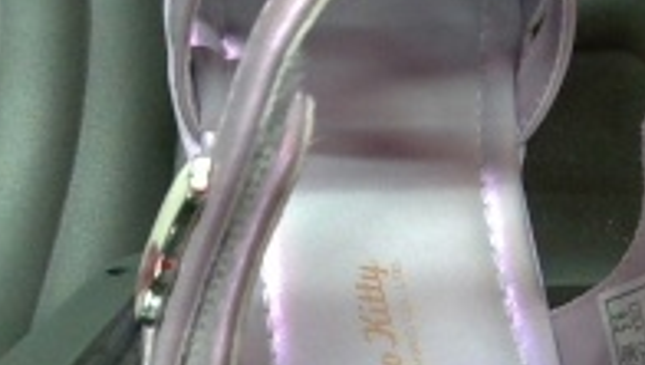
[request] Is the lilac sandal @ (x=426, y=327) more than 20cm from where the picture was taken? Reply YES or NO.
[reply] NO
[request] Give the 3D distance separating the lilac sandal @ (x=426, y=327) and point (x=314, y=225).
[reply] 2.1cm
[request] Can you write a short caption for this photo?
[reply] A shiny lilac sandal seen up close.
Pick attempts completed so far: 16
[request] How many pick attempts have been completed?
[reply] 16 pick attempts
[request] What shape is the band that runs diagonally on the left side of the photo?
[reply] It is a long, narrow, slightly curved strip.
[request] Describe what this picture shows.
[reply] The picture shows a close-up from above of a pale purple sandal with orange lettering on its insole, against a dark greenish-grey background.
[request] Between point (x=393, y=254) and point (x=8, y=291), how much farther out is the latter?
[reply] 3.0cm
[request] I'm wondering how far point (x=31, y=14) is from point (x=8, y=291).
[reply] 6.3cm
